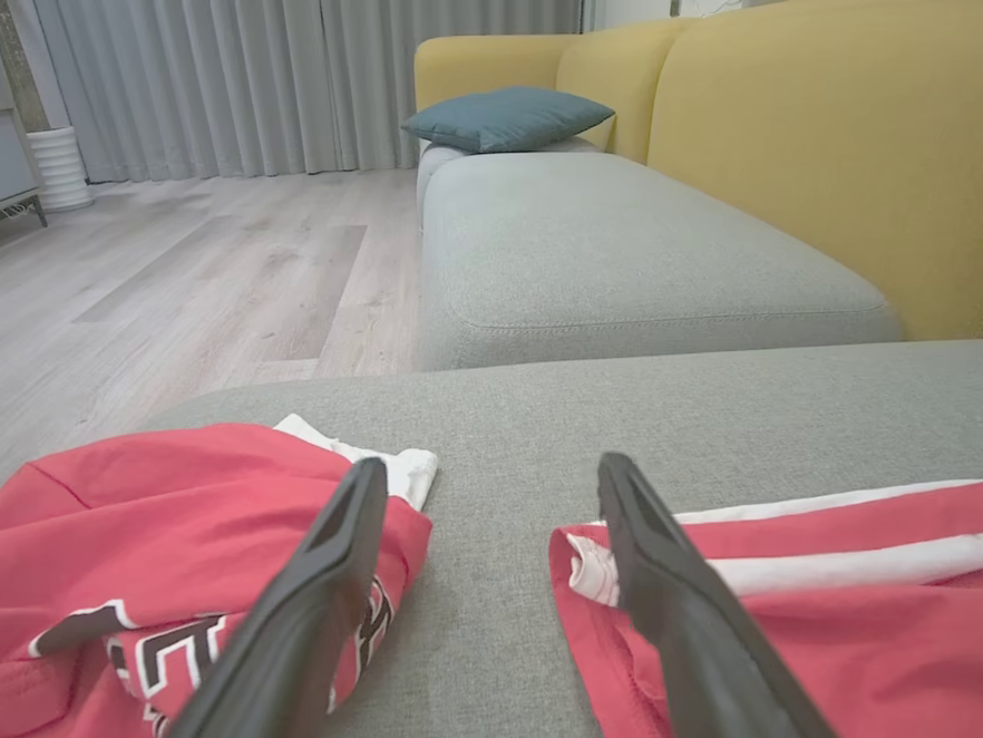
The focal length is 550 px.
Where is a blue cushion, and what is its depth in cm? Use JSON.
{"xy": [516, 118], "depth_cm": 150.3}
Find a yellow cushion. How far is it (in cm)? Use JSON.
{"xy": [957, 137], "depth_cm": 58.1}
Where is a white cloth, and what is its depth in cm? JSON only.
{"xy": [412, 466], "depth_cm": 28.6}
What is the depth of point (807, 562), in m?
0.212
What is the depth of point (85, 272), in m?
1.824
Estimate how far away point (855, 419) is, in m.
0.332
